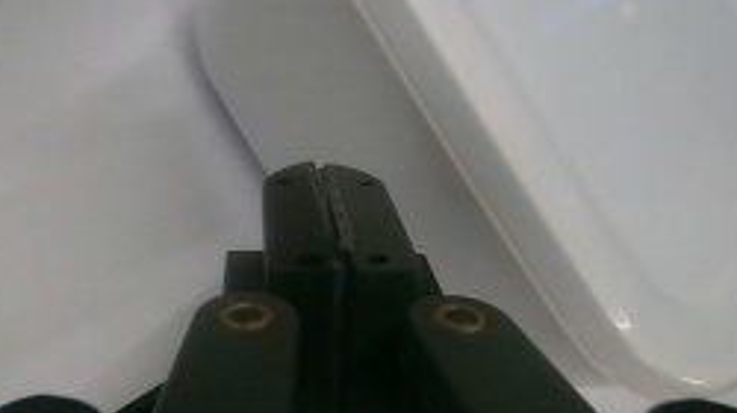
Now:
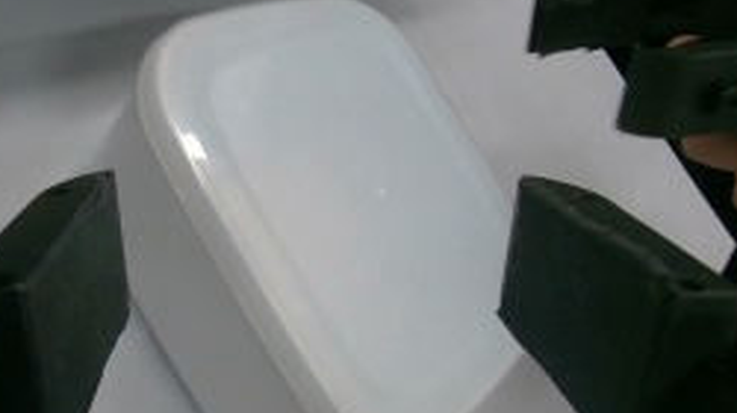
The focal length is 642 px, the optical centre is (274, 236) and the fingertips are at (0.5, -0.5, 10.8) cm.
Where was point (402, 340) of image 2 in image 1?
[684, 227]
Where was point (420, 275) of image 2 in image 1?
[690, 130]
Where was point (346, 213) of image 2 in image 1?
[590, 36]
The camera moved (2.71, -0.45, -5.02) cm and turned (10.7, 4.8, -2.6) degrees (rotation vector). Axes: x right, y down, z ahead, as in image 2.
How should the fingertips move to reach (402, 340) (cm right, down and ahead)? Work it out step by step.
Same point in image 1: (684, 227)
Lens distortion: small
With the camera's turn undone = (684, 227) rotated by (-10.7, -4.8, 2.6) degrees = (615, 363)
Disparity in x = 615 − 402 = 213 px
Pixels from centre = 615 − 274 = 341 px
Depth = (focal length × move right − pixels from centre × move ahead) ÷ disparity = (642 × 2.71 − 341 × (-5.02)) ÷ 213 = (1739.82 − (-1711.82)) ÷ 213 = 3451.64 ÷ 213 = 16.2 cm
Right of the camera = (x − centre x) × depth ÷ focal length = (402 − 274) × 16.2 ÷ 642 = 3.2 cm
Down from the camera = (y − centre y) × depth ÷ focal length = (340 − 236) × 16.2 ÷ 642 = 2.6 cm
From the fingertips = (right, down, depth) − fingertips = (3.2, 2.6, 16.2) − (0.5, -0.5, 10.8) = (2.7, 3.1, 5.4) cm
Would the fingertips close on that exact spot? no
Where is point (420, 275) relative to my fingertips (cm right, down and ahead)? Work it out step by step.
Same point in image 1: (690, 130)
Lens distortion: small
With the camera's turn undone = (690, 130) rotated by (-10.7, -4.8, 2.6) degrees = (615, 270)
Disparity in x = 615 − 420 = 195 px
Pixels from centre = 615 − 274 = 341 px
Depth = (focal length × move right − pixels from centre × move ahead) ÷ disparity = (642 × 2.71 − 341 × (-5.02)) ÷ 195 = (1739.82 − (-1711.82)) ÷ 195 = 3451.64 ÷ 195 = 17.7 cm
Right of the camera = (x − centre x) × depth ÷ focal length = (420 − 274) × 17.7 ÷ 642 = 4.0 cm
Down from the camera = (y − centre y) × depth ÷ focal length = (275 − 236) × 17.7 ÷ 642 = 1.1 cm
From the fingertips = (right, down, depth) − fingertips = (4.0, 1.1, 17.7) − (0.5, -0.5, 10.8) = (3.5, 1.6, 6.9) cm
Would the fingertips close on that exact spot? no
